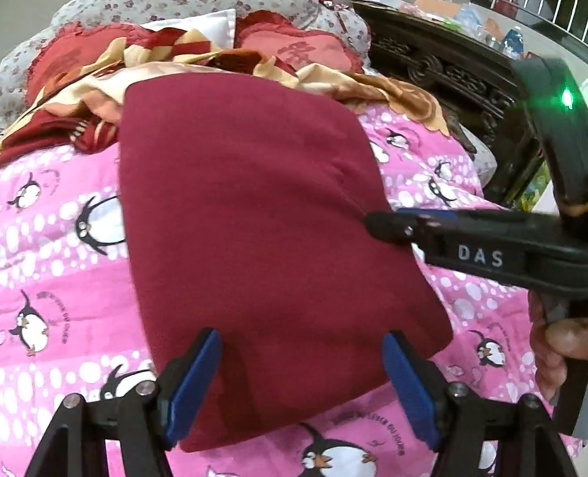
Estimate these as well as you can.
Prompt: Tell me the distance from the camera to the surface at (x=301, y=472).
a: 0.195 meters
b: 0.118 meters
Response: b

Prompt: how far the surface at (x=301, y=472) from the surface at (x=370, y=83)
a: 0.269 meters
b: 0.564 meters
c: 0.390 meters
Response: b

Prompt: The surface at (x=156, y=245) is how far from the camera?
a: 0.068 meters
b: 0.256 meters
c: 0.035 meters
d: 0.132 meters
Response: d

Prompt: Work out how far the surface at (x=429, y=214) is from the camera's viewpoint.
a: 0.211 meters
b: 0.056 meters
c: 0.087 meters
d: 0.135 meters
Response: d

